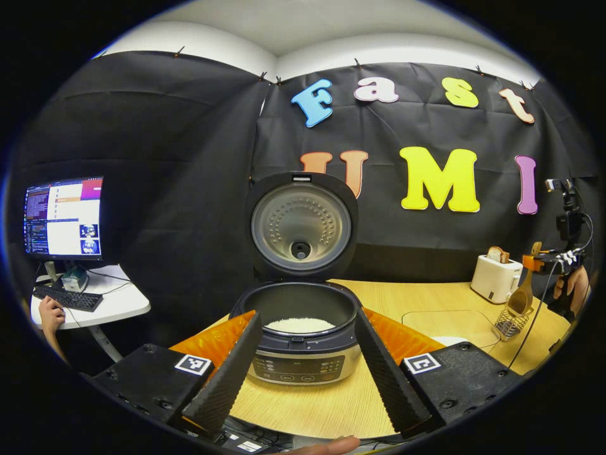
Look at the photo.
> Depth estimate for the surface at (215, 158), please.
34.6 inches
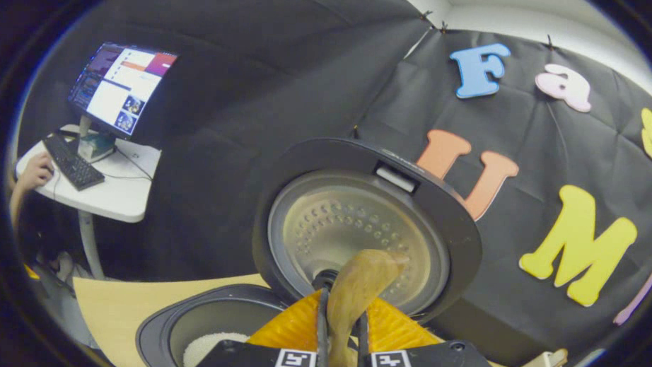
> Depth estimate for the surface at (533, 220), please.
17.2 inches
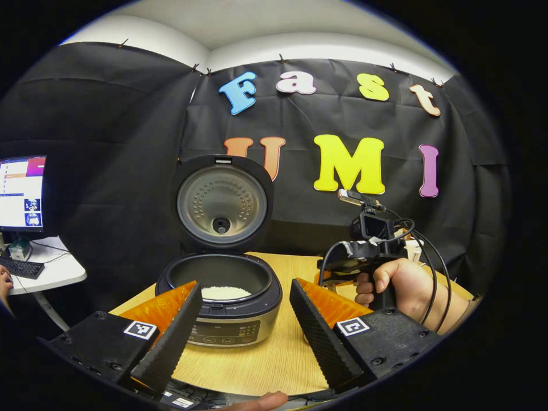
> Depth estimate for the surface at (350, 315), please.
3.2 inches
